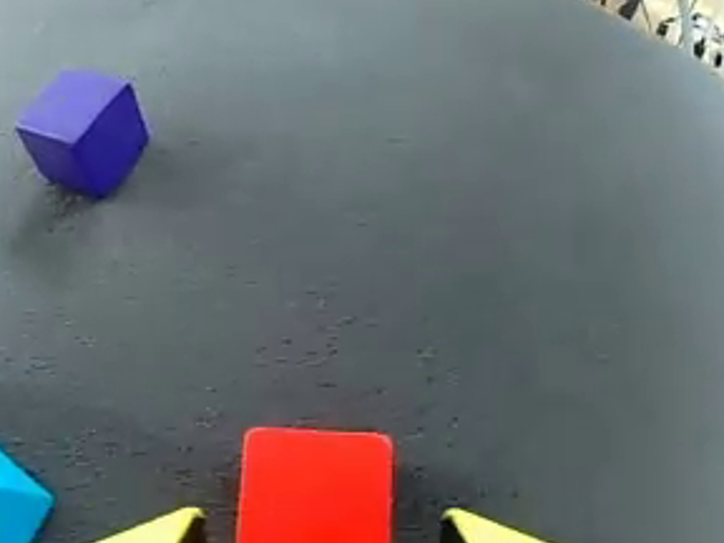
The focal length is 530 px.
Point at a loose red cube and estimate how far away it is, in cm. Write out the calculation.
Pixel: (315, 504)
Endpoints: (237, 500), (393, 509)
Apparent size = √((393 − 237)² + (509 − 500)²) = 156 px
Physical size ≈ 3.1 cm
Depth = focal length × physical size / apparent size = 530 × 3.1 / 156 = 10.5 cm
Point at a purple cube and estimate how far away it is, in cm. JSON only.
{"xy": [86, 131], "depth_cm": 14.4}
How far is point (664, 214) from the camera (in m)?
0.17
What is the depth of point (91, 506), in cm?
12.7
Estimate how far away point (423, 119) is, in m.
0.18
